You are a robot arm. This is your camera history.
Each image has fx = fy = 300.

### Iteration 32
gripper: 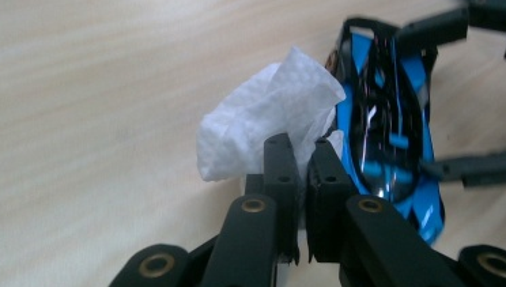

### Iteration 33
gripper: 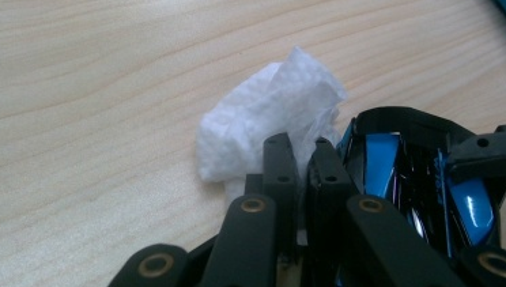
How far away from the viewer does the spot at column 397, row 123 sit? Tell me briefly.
Roughly 10.3 centimetres from the viewpoint.
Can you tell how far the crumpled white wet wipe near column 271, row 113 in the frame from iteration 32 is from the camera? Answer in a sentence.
It's 8.6 centimetres away.
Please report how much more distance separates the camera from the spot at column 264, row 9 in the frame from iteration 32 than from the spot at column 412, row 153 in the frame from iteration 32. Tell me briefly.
6.4 centimetres.
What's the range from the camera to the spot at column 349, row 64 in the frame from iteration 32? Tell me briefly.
About 17.7 centimetres.
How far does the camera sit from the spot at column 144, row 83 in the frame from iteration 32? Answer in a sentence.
The depth is 17.9 centimetres.
